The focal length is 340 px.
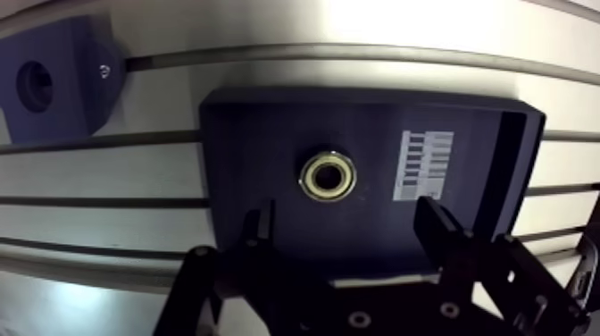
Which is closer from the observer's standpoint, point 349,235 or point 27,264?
point 349,235

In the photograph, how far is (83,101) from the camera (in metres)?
0.175

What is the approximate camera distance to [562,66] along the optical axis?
18.0 centimetres

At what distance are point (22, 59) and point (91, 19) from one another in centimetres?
5.2

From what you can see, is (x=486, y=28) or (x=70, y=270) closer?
(x=486, y=28)

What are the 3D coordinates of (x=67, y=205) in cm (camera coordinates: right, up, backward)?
(-18.2, -2.9, -24.1)

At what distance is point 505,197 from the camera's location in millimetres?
198

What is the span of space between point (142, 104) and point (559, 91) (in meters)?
0.295

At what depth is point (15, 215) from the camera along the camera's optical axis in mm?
246

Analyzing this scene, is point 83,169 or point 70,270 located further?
point 70,270

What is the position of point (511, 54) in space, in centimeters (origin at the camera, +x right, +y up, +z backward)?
(14.7, 7.7, -18.1)

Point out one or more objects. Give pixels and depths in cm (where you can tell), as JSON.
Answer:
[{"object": "white label", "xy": [423, 165], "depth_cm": 21.1}, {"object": "dark blue tray", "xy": [258, 134], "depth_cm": 20.5}, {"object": "small ring-shaped metal bearing", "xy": [328, 176]}]

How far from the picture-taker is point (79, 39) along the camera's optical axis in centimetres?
16.3

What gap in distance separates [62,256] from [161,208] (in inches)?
5.32

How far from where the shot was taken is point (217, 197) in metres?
0.200

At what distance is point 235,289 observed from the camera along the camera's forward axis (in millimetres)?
127

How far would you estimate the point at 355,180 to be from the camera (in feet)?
0.674

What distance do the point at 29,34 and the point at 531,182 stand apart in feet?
1.229
